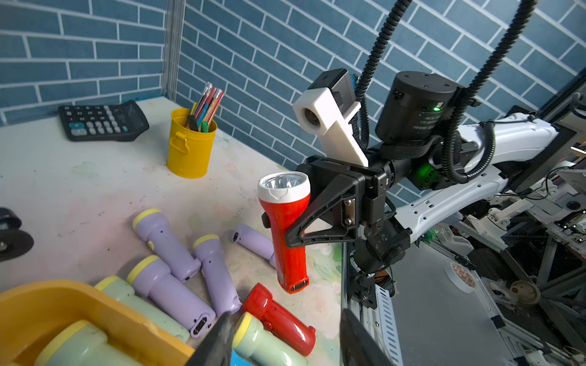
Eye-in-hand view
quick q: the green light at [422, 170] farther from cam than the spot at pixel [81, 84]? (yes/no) No
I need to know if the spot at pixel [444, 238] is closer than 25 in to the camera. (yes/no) No
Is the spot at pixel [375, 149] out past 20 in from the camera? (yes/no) No
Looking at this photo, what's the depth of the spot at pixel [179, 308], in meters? That's 0.262 m.
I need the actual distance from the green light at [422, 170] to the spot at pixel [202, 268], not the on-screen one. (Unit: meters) Approximately 0.338 m.
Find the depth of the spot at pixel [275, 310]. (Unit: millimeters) Depth: 310 mm.
